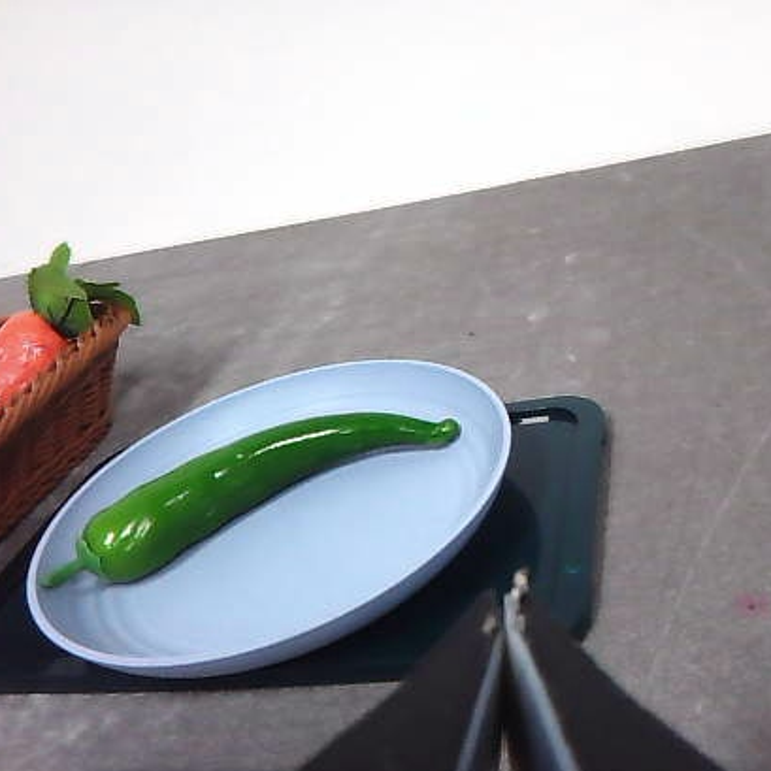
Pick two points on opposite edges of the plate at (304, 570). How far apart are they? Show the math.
Actual span ≈ 19.1 cm
Edge pixels: (36, 622), (508, 420)
Apparent span = sqrt((508 - 36)^2 + (622 - 420)^2) = 513 px
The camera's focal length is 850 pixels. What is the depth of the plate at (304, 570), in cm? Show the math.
Depth = focal length * actual span / apparent span = 850 * 19.1 / 513 = 31.6 cm
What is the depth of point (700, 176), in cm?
64.1
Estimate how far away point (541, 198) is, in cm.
68.3
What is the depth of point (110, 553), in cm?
34.1
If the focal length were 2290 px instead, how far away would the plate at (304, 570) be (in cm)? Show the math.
Depth = focal length * actual span / apparent span = 2290 * 19.1 / 513 = 85.3 cm
